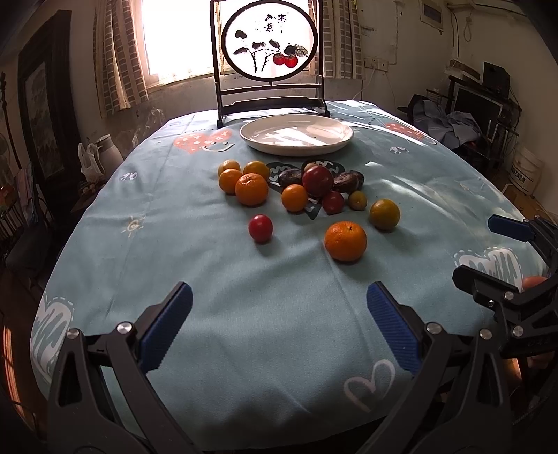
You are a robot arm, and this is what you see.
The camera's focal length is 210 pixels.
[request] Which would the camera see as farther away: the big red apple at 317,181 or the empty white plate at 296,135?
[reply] empty white plate
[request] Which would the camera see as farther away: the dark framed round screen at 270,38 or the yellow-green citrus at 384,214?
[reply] dark framed round screen
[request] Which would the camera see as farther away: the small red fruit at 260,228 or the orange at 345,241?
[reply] small red fruit
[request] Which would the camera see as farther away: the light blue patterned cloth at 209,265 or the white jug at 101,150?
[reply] white jug
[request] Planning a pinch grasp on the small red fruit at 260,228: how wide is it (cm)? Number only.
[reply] 2.8
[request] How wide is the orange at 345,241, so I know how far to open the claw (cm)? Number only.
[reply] 4.5
